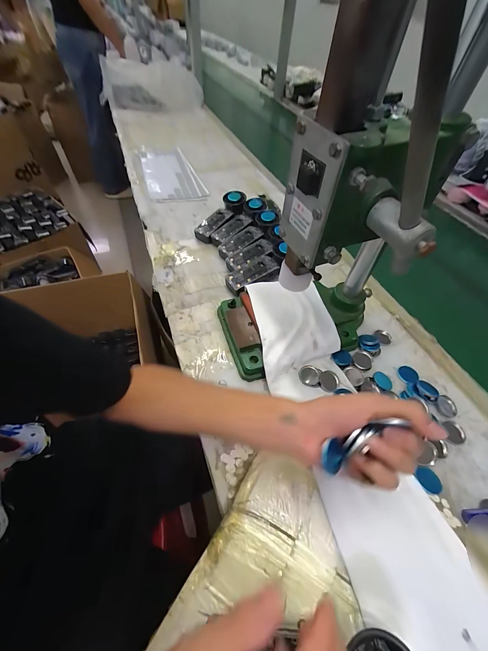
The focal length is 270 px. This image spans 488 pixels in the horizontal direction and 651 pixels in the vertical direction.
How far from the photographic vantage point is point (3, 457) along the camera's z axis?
25.2cm

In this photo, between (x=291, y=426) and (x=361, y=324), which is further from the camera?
(x=361, y=324)

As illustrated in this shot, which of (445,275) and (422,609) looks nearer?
(422,609)

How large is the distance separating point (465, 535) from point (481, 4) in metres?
0.482

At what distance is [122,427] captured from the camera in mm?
434

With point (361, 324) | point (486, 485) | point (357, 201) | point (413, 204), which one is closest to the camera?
point (413, 204)

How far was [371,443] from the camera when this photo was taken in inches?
8.83

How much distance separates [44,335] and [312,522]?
427 millimetres

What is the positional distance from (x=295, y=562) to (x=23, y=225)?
182.3 cm

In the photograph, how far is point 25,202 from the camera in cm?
152.6

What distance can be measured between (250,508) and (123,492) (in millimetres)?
229

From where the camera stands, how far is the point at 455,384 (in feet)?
1.381

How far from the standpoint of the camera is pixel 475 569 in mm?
268

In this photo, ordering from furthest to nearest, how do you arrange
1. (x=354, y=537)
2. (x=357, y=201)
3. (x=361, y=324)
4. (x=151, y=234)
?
(x=151, y=234), (x=361, y=324), (x=354, y=537), (x=357, y=201)

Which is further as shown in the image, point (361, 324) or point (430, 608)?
point (361, 324)

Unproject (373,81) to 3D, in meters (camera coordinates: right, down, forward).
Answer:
(0.094, -0.178, 0.194)

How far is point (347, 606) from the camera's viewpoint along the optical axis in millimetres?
247

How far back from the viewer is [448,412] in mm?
386

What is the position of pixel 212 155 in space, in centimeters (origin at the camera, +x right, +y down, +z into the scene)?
(-11.5, -61.4, 96.1)

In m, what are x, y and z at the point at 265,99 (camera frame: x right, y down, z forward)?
(0.130, -1.360, 1.602)

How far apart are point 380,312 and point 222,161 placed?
0.792 metres

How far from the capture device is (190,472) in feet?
1.423

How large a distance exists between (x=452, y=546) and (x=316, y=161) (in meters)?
0.411
